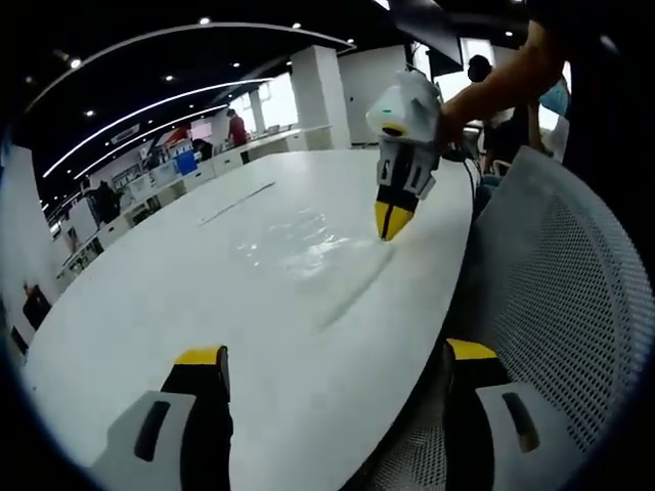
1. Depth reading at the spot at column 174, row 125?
167.5 in
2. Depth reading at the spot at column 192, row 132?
177.4 in
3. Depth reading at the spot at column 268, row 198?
22.4 in
